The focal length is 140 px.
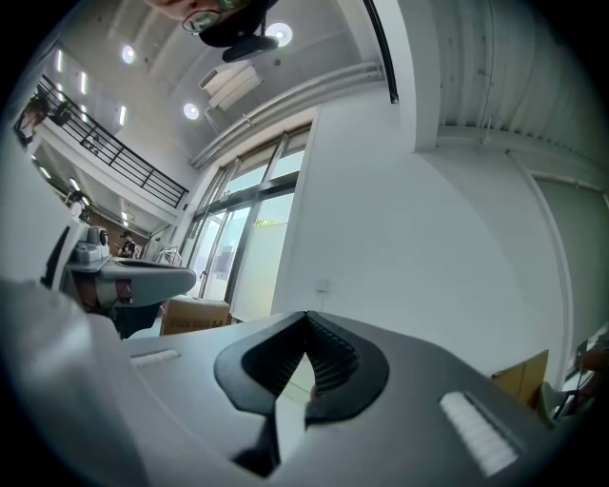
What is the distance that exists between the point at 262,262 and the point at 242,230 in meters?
0.683

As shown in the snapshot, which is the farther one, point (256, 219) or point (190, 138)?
point (190, 138)

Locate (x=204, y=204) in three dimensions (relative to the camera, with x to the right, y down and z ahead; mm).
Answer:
(-2870, -992, 3444)

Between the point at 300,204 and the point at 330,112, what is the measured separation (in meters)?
1.919

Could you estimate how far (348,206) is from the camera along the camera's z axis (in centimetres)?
106.0

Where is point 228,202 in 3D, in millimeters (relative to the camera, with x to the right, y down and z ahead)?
(-1498, -736, 2504)

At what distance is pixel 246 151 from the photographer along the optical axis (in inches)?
138.21

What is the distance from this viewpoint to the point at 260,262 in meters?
1.687

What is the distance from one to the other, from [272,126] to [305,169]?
242.7 cm

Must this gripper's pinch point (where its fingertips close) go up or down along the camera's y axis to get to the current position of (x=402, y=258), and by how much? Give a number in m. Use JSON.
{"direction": "down", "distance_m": 0.053}

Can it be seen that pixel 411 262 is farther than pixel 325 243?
No

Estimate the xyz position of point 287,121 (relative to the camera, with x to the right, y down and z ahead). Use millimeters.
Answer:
(-428, -2647, 2633)

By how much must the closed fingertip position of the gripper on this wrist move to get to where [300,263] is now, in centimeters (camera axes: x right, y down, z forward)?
(-4.4, 12.1, 94.9)

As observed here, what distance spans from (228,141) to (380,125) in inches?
159.54

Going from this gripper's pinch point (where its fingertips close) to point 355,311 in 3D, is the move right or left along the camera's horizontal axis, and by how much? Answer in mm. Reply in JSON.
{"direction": "right", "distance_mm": 289}

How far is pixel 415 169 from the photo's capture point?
0.913 m

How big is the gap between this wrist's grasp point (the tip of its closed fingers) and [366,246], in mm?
874

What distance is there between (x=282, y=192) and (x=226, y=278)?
143.9cm

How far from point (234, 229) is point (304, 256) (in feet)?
5.335

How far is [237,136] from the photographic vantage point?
3258 mm

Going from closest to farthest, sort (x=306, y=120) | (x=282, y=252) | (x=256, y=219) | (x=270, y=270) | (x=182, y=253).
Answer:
(x=282, y=252) < (x=270, y=270) < (x=256, y=219) < (x=306, y=120) < (x=182, y=253)

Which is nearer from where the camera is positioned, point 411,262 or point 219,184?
point 411,262

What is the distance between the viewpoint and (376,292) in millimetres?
759

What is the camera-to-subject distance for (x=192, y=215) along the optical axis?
132.13 inches

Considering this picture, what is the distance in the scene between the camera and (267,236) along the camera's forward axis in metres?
1.797

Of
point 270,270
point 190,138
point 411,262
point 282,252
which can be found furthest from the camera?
point 190,138

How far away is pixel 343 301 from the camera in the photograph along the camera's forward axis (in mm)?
819
